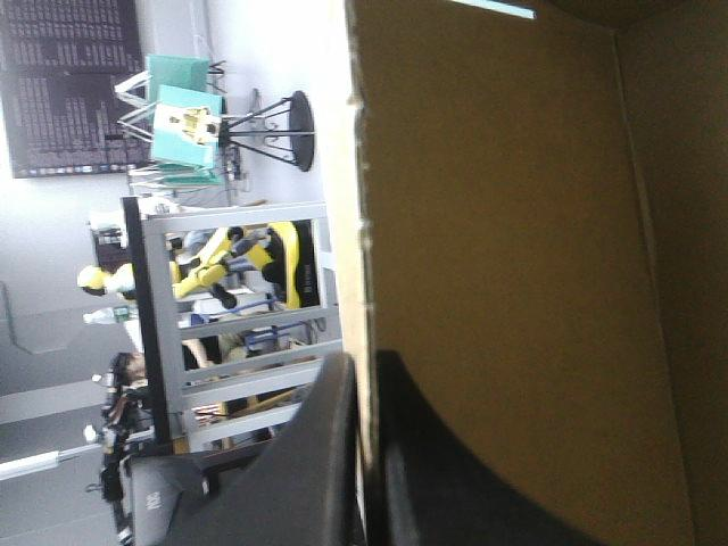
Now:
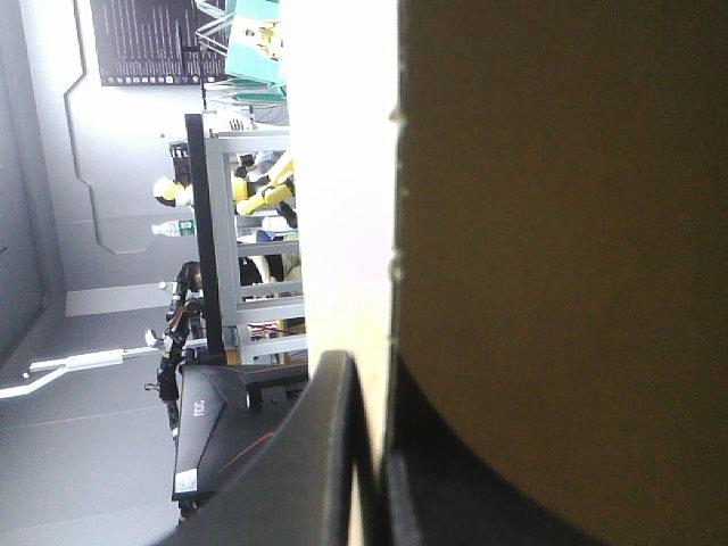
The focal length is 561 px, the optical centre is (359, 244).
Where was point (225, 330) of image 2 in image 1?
[172, 417]
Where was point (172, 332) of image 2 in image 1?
[114, 425]
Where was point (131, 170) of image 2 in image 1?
[48, 263]
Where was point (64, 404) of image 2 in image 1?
out of view
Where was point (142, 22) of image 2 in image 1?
[56, 113]
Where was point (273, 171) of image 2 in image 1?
[204, 252]
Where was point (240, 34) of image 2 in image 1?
[164, 121]
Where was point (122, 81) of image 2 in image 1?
[35, 172]
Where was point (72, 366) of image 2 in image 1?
[1, 477]
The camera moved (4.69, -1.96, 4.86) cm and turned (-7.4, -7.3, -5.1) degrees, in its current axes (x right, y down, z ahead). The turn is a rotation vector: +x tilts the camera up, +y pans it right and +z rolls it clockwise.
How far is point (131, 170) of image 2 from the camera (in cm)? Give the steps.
In image 1: (48, 263)
Lens distortion: small
Corrected for the turn = (48, 263) rotated by (7.4, 7.3, 5.1) degrees = (137, 168)
Shift in x = 137 - 131 = 6 px, too small to triangulate
Estimated depth: about 550.6 cm
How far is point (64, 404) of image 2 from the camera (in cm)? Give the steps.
In image 1: out of view, so can't triangulate
Estimated depth: about 366.5 cm
